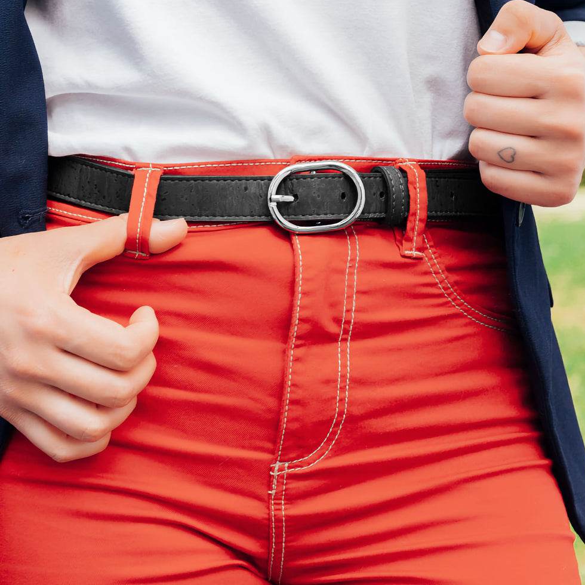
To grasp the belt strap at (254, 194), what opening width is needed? approx. 0.9 in
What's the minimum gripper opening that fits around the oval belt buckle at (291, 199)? approx. 2.1 in
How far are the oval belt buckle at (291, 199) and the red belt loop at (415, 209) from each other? approx. 2.8 in
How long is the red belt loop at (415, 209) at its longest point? approx. 2.1 in
